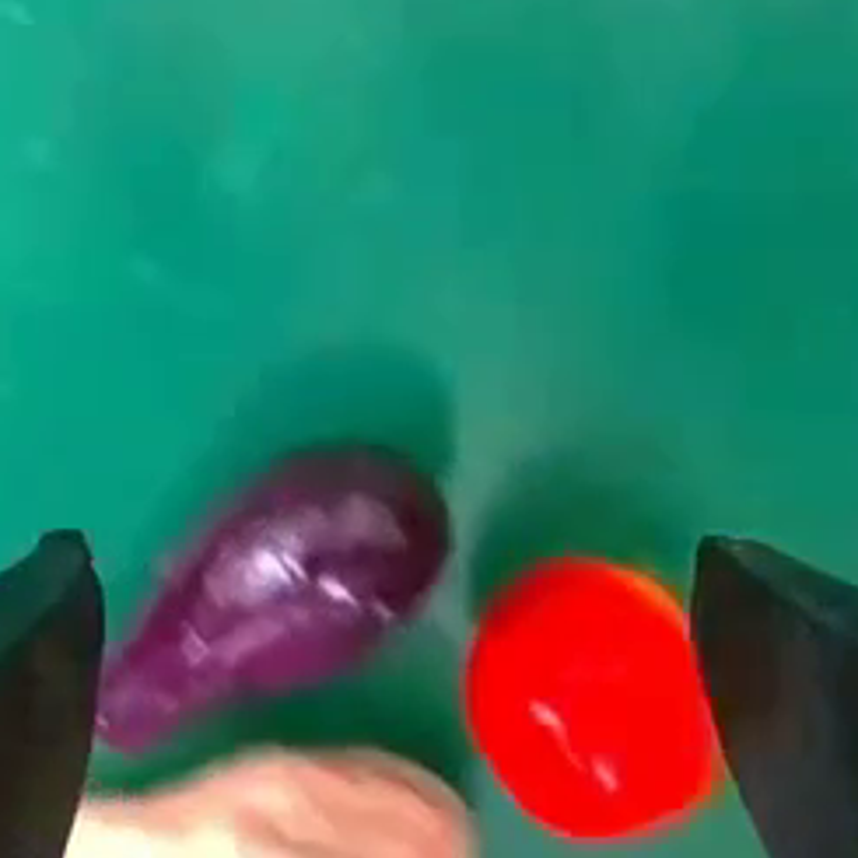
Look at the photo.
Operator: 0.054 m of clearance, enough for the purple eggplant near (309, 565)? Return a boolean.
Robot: true
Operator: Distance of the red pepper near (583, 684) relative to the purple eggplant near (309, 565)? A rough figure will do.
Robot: My estimate is 0.03 m.
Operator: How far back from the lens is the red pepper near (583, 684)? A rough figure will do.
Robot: I'd estimate 0.13 m.
